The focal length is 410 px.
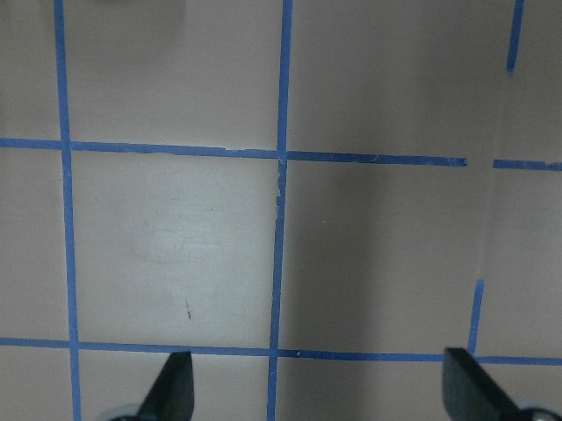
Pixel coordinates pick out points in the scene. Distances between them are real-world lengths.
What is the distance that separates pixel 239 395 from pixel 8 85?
0.444 m

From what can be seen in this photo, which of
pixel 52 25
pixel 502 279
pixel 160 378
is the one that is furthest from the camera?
pixel 502 279

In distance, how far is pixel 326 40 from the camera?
43.2 cm

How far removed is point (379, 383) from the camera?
50.3 centimetres

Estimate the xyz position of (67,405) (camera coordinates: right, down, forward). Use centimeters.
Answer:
(-27.2, 24.5, 50.5)

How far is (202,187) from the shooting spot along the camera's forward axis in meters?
0.459

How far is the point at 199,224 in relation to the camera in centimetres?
46.6

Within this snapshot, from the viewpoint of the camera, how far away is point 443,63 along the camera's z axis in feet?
1.430

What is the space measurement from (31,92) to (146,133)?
5.14 inches

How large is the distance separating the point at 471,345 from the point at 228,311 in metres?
0.298

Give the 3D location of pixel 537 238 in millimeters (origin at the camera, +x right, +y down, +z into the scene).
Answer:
(294, 33, 470)

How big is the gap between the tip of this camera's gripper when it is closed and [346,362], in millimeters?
367

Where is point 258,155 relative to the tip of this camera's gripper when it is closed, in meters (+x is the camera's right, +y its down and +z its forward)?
(-0.041, -0.119, 0.292)

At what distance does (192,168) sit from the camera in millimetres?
455

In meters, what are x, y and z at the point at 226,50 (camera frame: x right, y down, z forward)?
(-0.062, -0.170, 0.433)

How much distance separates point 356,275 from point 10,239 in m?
0.403

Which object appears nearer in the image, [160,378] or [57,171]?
[160,378]

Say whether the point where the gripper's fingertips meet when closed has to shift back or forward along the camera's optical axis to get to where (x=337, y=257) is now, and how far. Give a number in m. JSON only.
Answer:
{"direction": "forward", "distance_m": 0.313}

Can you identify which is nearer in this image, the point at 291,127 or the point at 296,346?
the point at 291,127

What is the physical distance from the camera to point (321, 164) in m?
0.455

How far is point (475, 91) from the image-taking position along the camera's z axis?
441mm

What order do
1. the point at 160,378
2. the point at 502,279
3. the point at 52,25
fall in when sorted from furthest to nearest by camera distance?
the point at 502,279
the point at 52,25
the point at 160,378

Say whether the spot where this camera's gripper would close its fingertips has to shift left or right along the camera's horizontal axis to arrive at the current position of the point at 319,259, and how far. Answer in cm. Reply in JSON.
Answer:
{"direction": "right", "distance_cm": 2.8}

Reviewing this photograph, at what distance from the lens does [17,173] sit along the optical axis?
1.492 ft

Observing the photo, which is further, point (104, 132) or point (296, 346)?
point (296, 346)

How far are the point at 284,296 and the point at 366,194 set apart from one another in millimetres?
155

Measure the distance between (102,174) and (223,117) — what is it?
151mm
